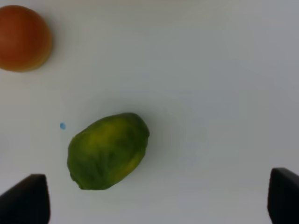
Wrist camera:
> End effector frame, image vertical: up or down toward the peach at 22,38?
Up
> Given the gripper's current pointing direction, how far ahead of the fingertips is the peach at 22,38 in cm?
Roughly 18.6 cm
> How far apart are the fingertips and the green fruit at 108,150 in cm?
Roughly 13.8 cm
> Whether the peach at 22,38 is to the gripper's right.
No
